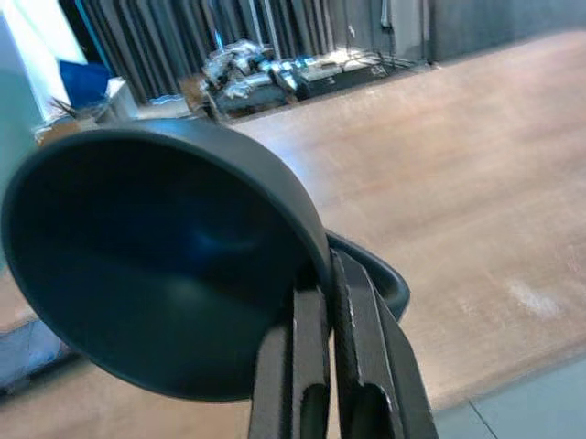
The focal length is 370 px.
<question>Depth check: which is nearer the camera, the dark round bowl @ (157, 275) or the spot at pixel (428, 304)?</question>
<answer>The dark round bowl @ (157, 275) is nearer the lens.</answer>
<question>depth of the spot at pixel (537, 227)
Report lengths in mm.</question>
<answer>Depth: 282mm.</answer>
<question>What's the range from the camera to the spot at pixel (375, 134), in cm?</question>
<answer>Approximately 50.4cm.</answer>
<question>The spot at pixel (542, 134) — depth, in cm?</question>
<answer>Roughly 41.0cm.</answer>
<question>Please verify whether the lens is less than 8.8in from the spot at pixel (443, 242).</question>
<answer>No.</answer>
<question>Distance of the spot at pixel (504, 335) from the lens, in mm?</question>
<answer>Somewhere near 211mm.</answer>
